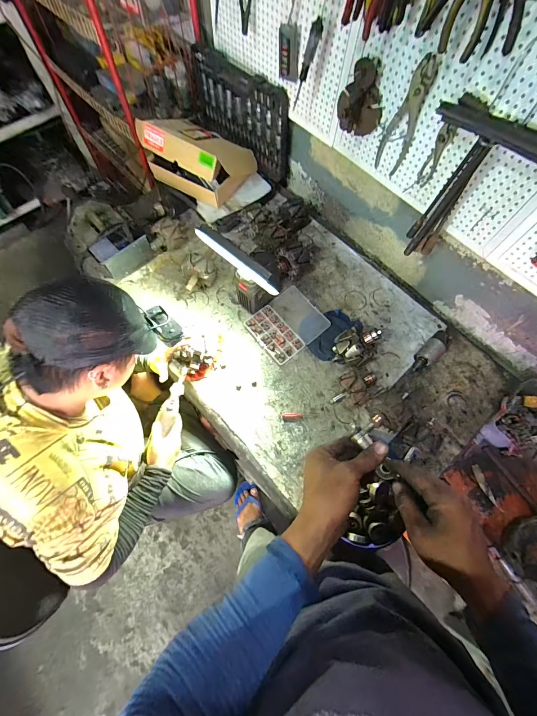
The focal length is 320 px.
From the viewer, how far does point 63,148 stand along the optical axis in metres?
1.583

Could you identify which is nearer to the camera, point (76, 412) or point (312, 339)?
point (76, 412)

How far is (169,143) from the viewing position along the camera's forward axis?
96.9cm

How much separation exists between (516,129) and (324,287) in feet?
1.824

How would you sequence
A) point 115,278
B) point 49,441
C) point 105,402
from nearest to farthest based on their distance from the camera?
point 49,441 → point 105,402 → point 115,278

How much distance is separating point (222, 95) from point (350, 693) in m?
1.405

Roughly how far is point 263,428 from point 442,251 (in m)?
0.704

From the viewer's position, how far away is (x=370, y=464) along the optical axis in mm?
383

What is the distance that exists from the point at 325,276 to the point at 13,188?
5.505ft

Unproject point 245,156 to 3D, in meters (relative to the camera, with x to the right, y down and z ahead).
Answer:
(-0.077, -0.677, 1.073)

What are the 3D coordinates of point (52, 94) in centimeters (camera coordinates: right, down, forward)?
(-94.9, -115.6, 140.5)

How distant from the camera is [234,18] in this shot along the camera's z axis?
864mm

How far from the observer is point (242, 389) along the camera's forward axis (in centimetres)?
89.8

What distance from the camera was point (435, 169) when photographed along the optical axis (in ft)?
2.381

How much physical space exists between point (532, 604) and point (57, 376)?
3.823 feet

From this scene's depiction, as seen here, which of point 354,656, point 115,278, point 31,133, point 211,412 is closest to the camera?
point 354,656

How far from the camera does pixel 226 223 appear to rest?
42.55 inches

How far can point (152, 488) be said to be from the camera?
27.87 inches

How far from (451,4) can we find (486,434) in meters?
0.952

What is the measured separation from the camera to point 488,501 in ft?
2.901

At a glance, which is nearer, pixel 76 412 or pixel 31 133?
pixel 76 412

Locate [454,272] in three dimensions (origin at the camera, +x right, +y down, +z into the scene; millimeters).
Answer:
(535, -245, 920)
